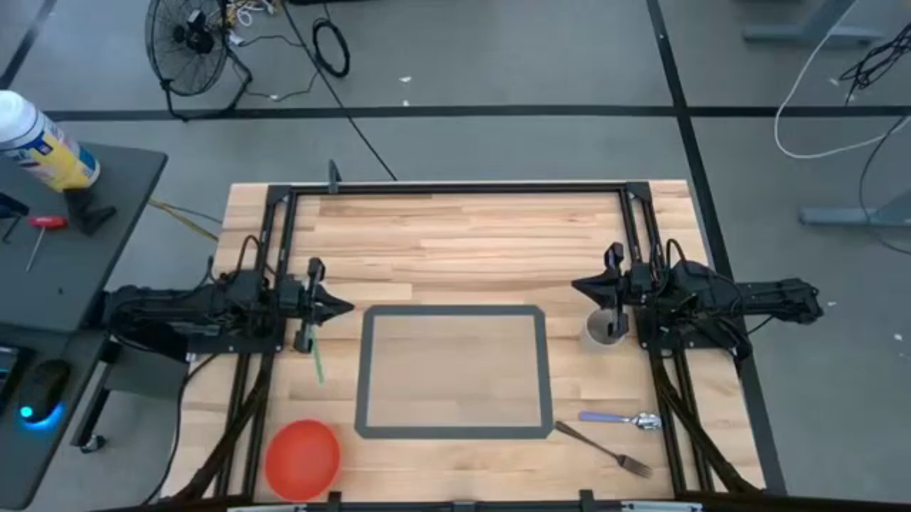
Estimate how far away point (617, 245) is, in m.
0.877
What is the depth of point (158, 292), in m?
0.869
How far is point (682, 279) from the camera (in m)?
0.777
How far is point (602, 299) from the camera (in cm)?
87.0
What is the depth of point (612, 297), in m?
0.830
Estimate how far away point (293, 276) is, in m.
0.819
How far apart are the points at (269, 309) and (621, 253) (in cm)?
67.6
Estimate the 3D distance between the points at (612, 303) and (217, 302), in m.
0.742
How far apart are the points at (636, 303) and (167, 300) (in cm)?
89.1
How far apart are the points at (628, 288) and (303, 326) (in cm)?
61.2
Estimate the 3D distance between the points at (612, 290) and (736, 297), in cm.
24.5
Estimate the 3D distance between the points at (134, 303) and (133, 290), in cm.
2.7
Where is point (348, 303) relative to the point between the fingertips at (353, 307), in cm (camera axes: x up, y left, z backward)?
0.9, 1.0, 0.5
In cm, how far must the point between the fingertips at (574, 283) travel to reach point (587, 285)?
2.4
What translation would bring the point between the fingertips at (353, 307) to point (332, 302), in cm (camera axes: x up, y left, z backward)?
1.1, 4.0, 0.4
